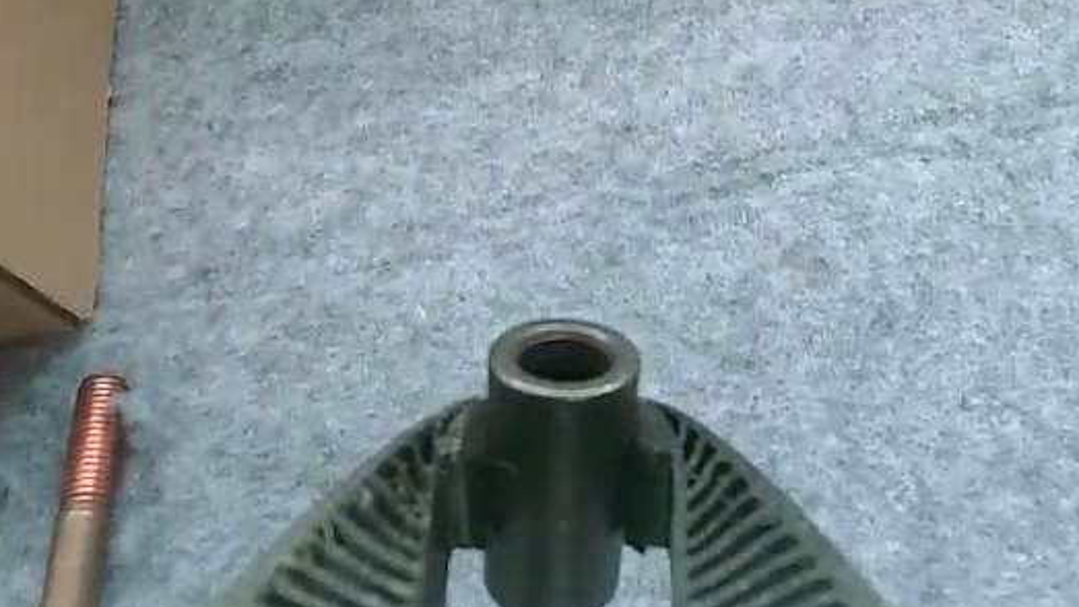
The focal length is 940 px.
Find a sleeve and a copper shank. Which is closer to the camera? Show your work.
Sleeve: pixel (558, 541), depth ≈ 11.3 cm
Copper shank: pixel (77, 556), depth ≈ 17.9 cm
Comparison: 11.3 < 17.9
Answer: sleeve
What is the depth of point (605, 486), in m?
0.112
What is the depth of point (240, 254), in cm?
21.7
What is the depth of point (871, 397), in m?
0.192
